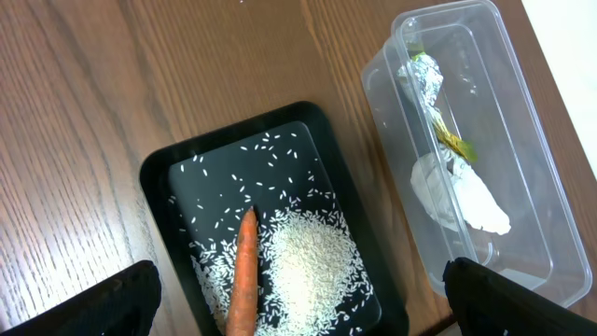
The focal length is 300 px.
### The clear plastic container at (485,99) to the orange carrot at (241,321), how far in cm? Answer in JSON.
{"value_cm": 35.8}

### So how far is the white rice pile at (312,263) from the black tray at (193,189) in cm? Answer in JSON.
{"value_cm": 15.0}

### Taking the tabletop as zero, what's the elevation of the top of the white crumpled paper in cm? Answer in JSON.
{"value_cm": 8.5}

